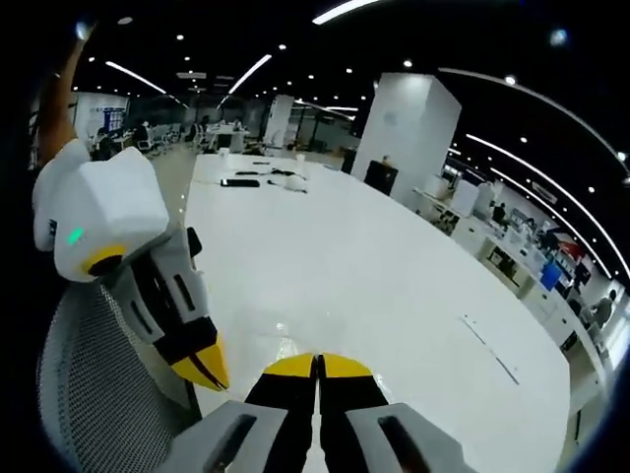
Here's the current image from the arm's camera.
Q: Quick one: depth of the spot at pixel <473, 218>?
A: 6.8 feet
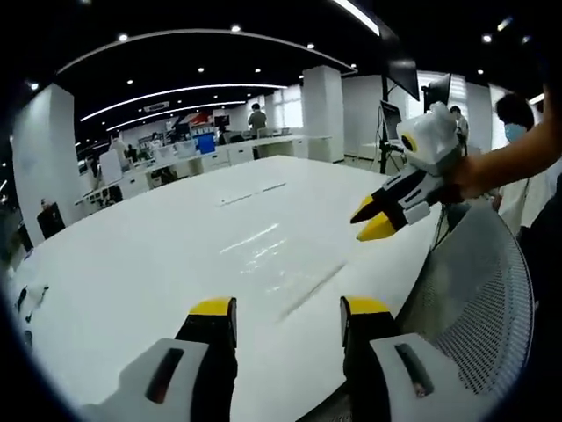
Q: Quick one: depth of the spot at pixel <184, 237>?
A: 1.4 feet
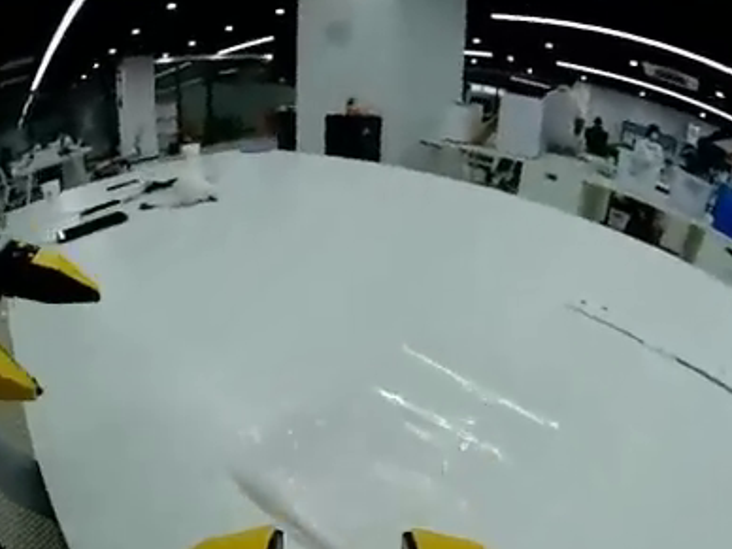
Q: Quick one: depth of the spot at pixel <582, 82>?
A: 15.4 feet
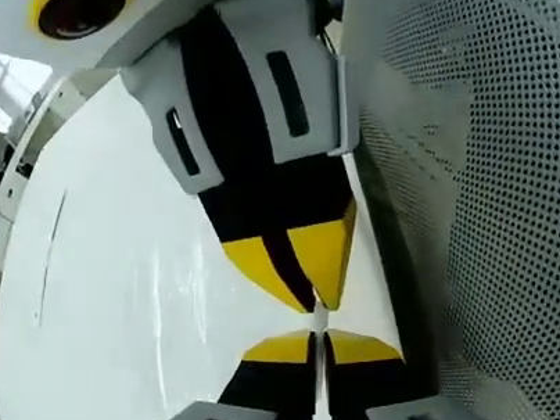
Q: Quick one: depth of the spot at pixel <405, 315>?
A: 0.5 feet
